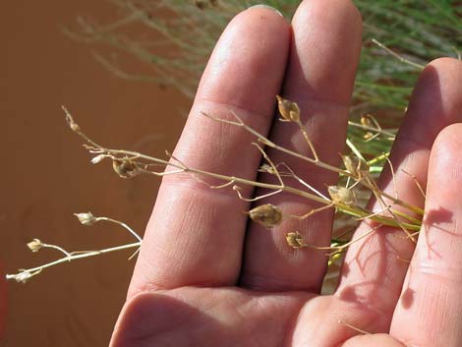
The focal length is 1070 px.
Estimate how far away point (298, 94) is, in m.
0.34
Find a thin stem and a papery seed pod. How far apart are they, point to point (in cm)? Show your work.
Thin stem: pixel (75, 258), depth ≈ 35.1 cm
Papery seed pod: pixel (266, 215), depth ≈ 27.4 cm
Offset across the image ≈ 6.2 cm
Depth offset = 35.1 − 27.4 = 7.7 cm
Distance = √(offset across the image² + depth offset²) = √(6.2² + 7.7²) = 9.9 cm
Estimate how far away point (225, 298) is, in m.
0.33
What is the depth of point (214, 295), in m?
0.33
